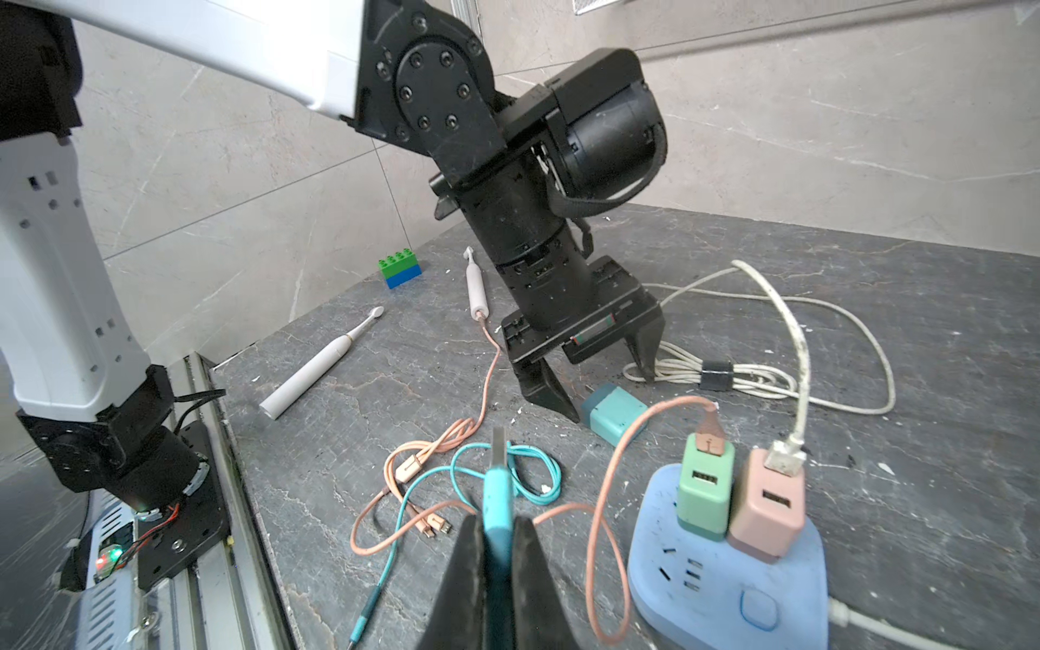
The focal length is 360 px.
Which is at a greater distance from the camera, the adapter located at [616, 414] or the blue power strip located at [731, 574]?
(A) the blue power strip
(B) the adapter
B

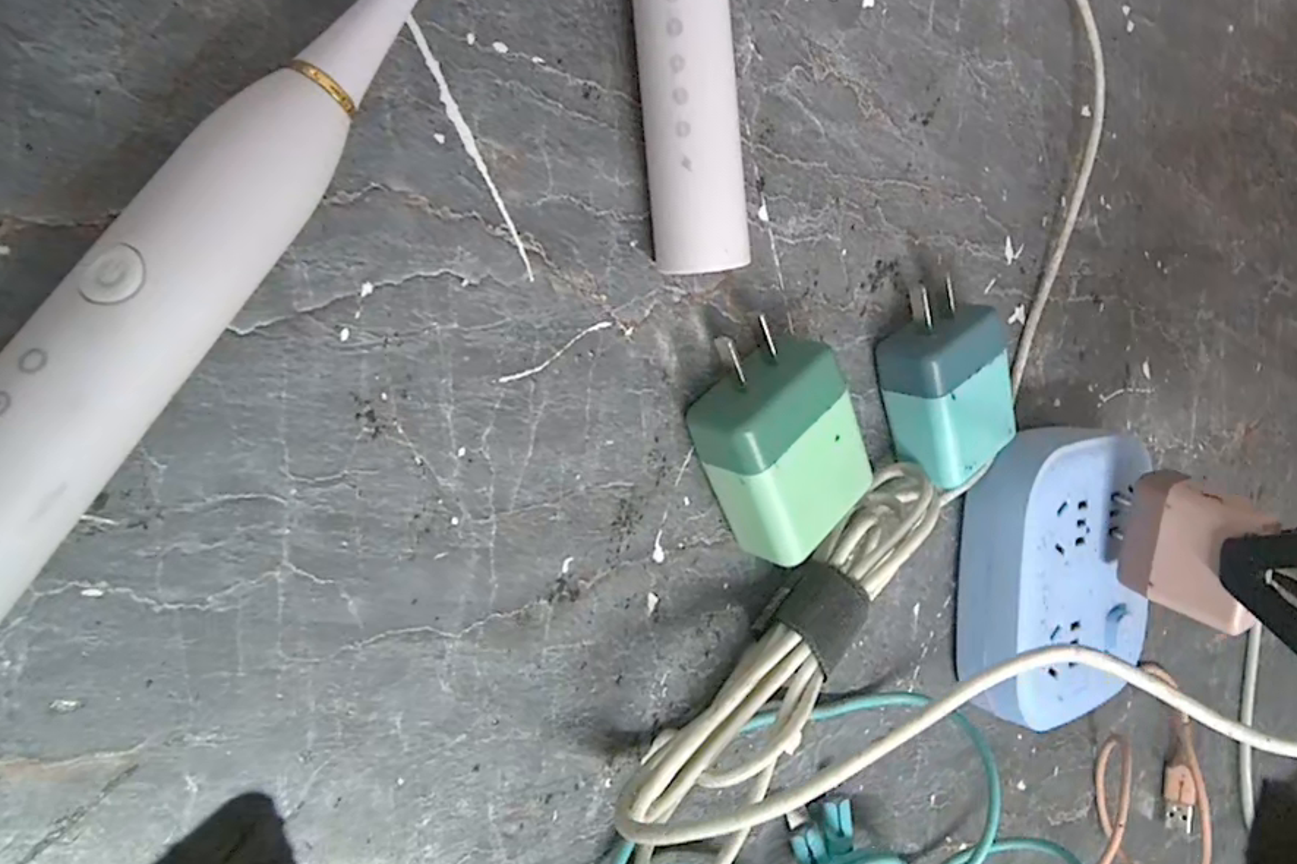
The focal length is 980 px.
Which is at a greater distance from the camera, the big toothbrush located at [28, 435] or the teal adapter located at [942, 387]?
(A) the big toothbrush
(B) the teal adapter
B

